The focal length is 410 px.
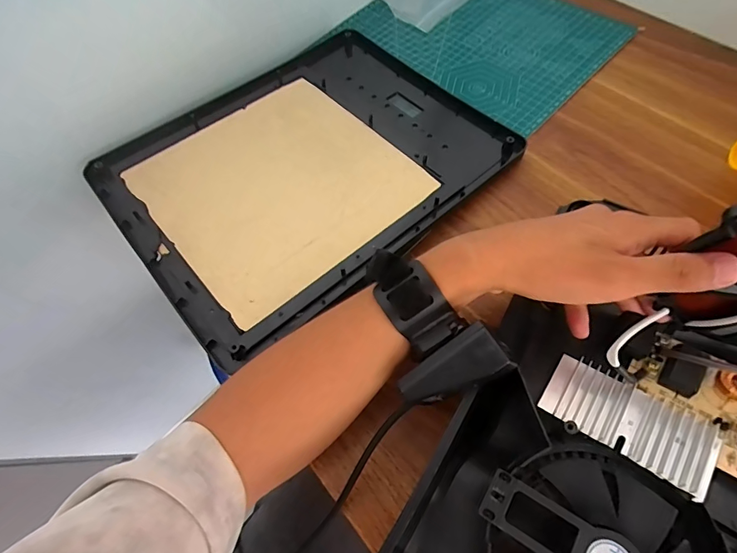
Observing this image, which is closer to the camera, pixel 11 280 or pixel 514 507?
pixel 514 507

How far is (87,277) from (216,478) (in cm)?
57.9

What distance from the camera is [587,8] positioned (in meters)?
0.494

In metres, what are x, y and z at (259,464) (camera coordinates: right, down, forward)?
(-0.069, 0.119, 0.258)

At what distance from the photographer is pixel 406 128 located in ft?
1.402

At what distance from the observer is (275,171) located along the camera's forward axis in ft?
1.293

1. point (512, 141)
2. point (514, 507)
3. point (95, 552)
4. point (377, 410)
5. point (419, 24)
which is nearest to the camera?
point (95, 552)

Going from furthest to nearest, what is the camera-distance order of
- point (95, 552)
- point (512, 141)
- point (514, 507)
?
point (512, 141) > point (514, 507) > point (95, 552)

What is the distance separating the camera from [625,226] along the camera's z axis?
239 mm

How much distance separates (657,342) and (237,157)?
1.306 ft

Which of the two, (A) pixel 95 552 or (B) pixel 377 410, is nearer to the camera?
(A) pixel 95 552

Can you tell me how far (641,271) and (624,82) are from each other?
0.336 m

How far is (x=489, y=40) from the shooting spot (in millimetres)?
492

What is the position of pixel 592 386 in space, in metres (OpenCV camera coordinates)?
(0.155, 0.076, 0.280)

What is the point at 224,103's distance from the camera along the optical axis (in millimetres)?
455

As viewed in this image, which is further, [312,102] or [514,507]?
[312,102]

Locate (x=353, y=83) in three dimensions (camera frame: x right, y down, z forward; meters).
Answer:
(-0.017, -0.223, 0.468)

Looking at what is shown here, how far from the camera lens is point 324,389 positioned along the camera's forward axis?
0.850ft

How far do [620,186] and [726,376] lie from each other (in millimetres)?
189

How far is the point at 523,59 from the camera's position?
47.0 cm

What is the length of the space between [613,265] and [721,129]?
1.015 feet

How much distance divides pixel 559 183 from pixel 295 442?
1.072 ft

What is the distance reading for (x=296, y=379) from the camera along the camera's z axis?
257 mm
